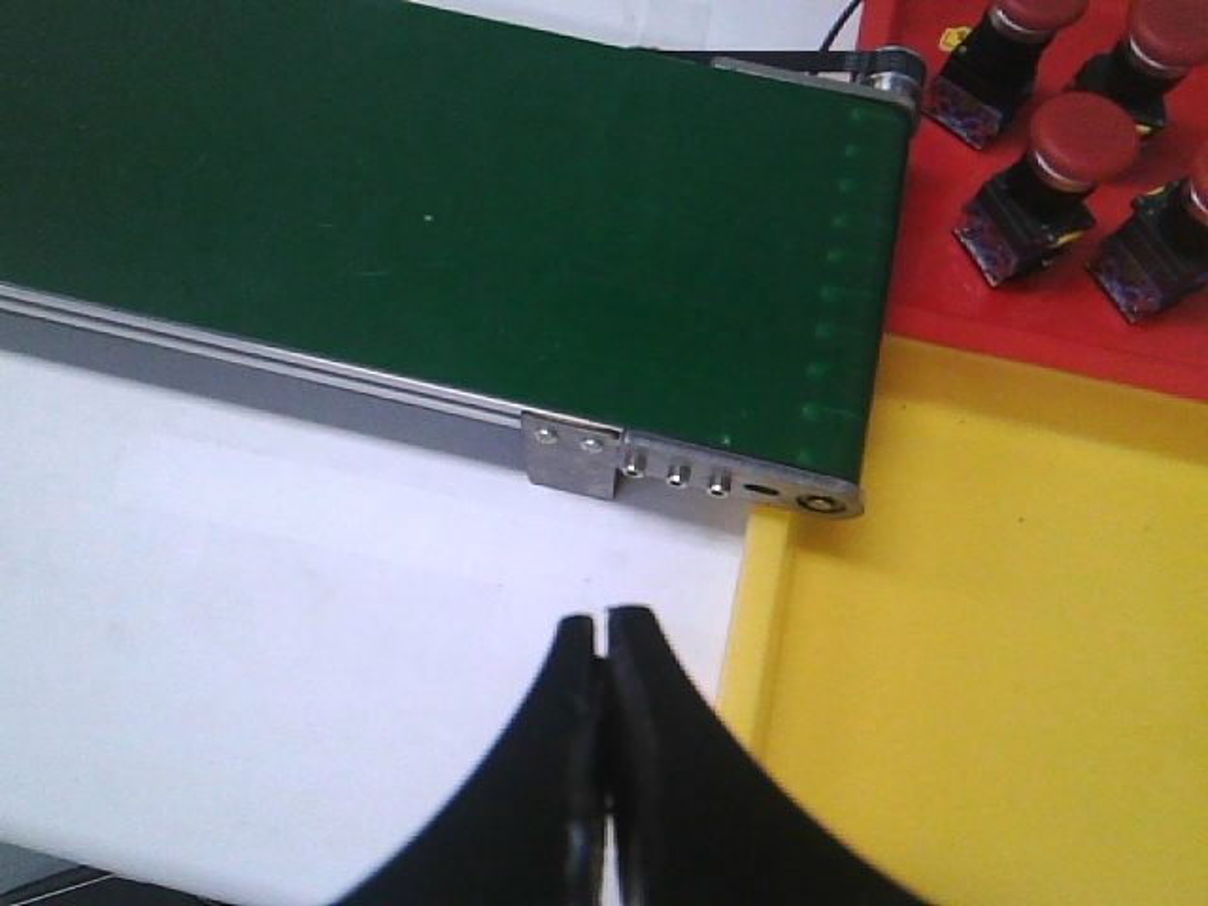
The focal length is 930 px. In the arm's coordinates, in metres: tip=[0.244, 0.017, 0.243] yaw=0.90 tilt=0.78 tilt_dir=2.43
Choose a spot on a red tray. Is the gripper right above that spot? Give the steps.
Red tray: at (1054, 319)
Where the gripper would land: (591, 791)
Offset right in the image ≈ 0.193 m
Offset up in the image ≈ 0.181 m
Image right, in the arm's axes = (cos(yaw), sin(yaw)) = (cos(0.90), sin(0.90)) = (0.622, 0.783)
Image up, in the arm's axes = (-sin(yaw), cos(yaw)) = (-0.783, 0.622)
Move = offset right · image right + offset up · image up = 0.193 · (0.622, 0.783) + 0.181 · (-0.783, 0.622) = (-0.022, 0.264) m
Goal = tip + move = (0.244, 0.017) + (-0.022, 0.264) = (0.222, 0.281) m
Distance to move = √((-0.022)² + 0.264²) = 0.265 m
Lined up (within 0.02 m)? 0.265 ≥ 0.02, so no
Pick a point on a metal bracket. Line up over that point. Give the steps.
Metal bracket: at (572, 453)
Where the gripper would land: (591, 791)
Offset right in the image ≈ -0.007 m
Offset up in the image ≈ 0.103 m
Image right, in the arm's axes = (cos(yaw), sin(yaw)) = (cos(0.90), sin(0.90)) = (0.622, 0.783)
Image up, in the arm's axes = (-sin(yaw), cos(yaw)) = (-0.783, 0.622)
Move = offset right · image right + offset up · image up = -0.007 · (0.622, 0.783) + 0.103 · (-0.783, 0.622) = (-0.085, 0.059) m
Goal = tip + move = (0.244, 0.017) + (-0.085, 0.059) = (0.159, 0.076) m
Distance to move = √((-0.085)² + 0.059²) = 0.103 m
Lined up to begin with (within 0.02 m)? 0.103 ≥ 0.02, so no
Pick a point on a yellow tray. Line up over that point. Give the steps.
Yellow tray: at (967, 669)
Where the gripper would land: (591, 791)
Offset right in the image ≈ 0.136 m
Offset up in the image ≈ 0.040 m
Image right, in the arm's axes = (cos(yaw), sin(yaw)) = (cos(0.90), sin(0.90)) = (0.622, 0.783)
Image up, in the arm's axes = (-sin(yaw), cos(yaw)) = (-0.783, 0.622)
Move = offset right · image right + offset up · image up = 0.136 · (0.622, 0.783) + 0.040 · (-0.783, 0.622) = (0.053, 0.131) m
Goal = tip + move = (0.244, 0.017) + (0.053, 0.131) = (0.297, 0.148) m
Distance to move = √(0.053² + 0.131²) = 0.141 m
Lined up to begin with (within 0.02 m)? 0.141 ≥ 0.02, so no
